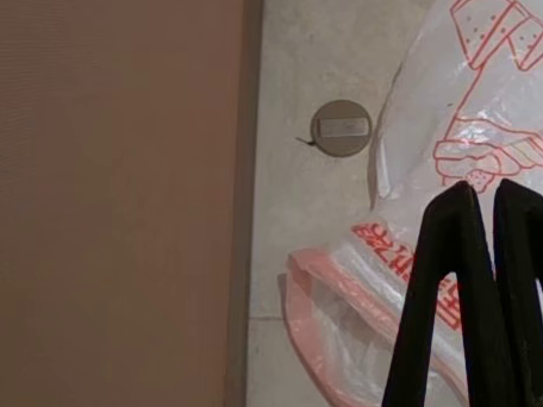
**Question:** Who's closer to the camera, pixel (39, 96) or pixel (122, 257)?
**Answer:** pixel (39, 96)

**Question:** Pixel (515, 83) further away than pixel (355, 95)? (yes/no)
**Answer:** no

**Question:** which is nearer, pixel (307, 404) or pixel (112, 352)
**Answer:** pixel (112, 352)

